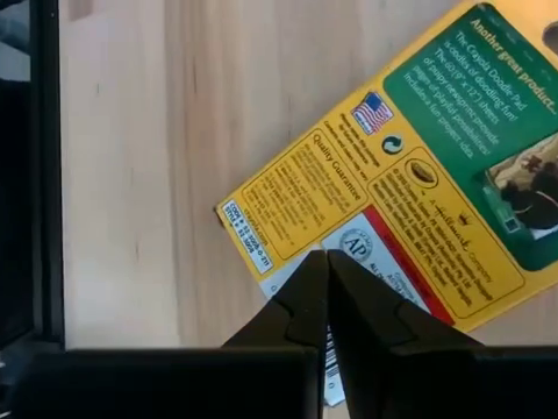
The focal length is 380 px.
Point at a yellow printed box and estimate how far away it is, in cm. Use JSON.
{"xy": [476, 106], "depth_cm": 9.6}
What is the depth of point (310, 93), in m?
0.12
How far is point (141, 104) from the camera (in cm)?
14.4
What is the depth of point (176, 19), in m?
0.14
